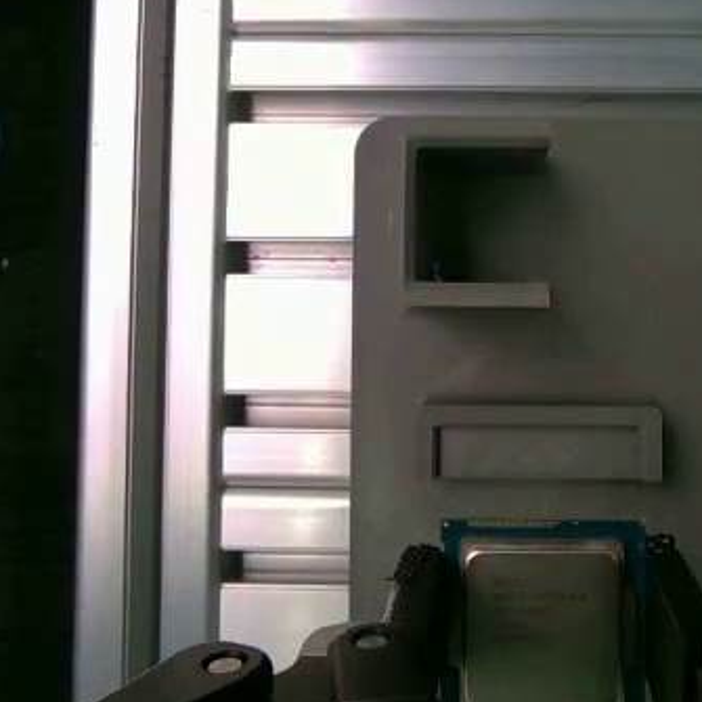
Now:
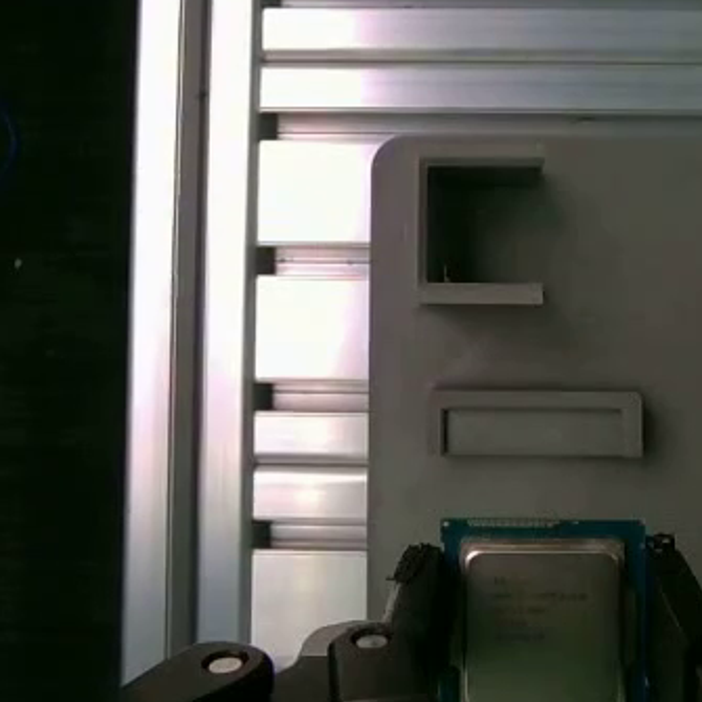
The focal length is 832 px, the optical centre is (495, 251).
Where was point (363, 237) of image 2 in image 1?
[346, 231]
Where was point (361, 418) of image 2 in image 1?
[343, 434]
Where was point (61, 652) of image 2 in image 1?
[49, 662]
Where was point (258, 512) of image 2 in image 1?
[227, 541]
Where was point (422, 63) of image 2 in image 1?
[411, 36]
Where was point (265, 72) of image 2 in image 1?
[236, 46]
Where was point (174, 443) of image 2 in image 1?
[133, 462]
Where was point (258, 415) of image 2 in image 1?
[228, 432]
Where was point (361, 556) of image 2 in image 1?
[342, 590]
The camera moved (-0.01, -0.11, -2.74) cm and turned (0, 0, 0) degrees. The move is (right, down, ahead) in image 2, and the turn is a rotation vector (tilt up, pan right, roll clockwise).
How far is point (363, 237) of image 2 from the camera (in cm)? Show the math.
Match in image 1: (346, 231)
Lens distortion: small
Corrected for the turn = (346, 231) rotated by (0, 0, 0) degrees = (346, 231)
Disparity in x = 346 − 363 = -17 px
Pixels from centre = 346 − 495 = -149 px
Depth = (focal length × move right − pixels from centre × move ahead) / disparity = (832 × (-0.01) − (-149) × (-2.74)) / (-17) = (-8.32 − 408.26) / (-17) = -416.58 / (-17) = 24.5 cm
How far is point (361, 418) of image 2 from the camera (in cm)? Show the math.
Match in image 1: (343, 434)
Lens distortion: small
Corrected for the turn = (343, 434) rotated by (0, 0, 0) degrees = (343, 434)
Disparity in x = 343 − 361 = -18 px
Pixels from centre = 343 − 495 = -152 px
Depth = (focal length × move right − pixels from centre × move ahead) / disparity = (832 × (-0.01) − (-152) × (-2.74)) / (-18) = (-8.32 − 416.48) / (-18) = -424.8 / (-18) = 23.6 cm
